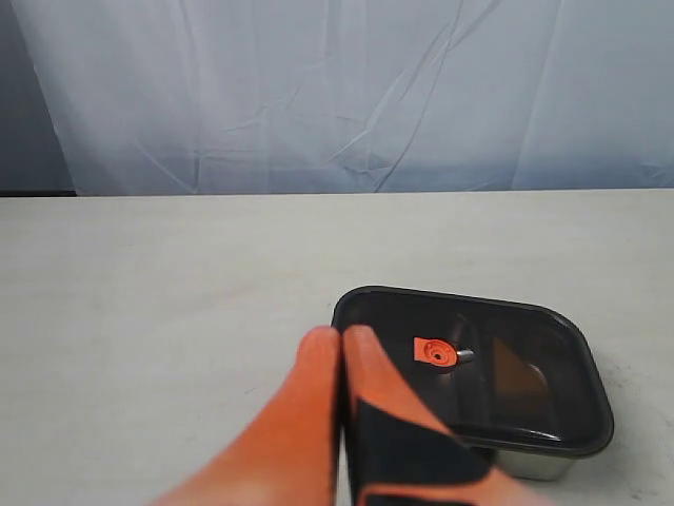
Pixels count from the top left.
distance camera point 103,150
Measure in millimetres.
Maybe 767mm.
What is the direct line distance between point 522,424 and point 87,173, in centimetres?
They're about 68.6cm apart.
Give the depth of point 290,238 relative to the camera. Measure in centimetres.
Point 290,238 sits about 66.8cm away.
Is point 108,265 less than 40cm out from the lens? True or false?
false
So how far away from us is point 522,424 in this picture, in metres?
Maybe 0.402m.
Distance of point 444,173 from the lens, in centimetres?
Approximately 82.2cm.
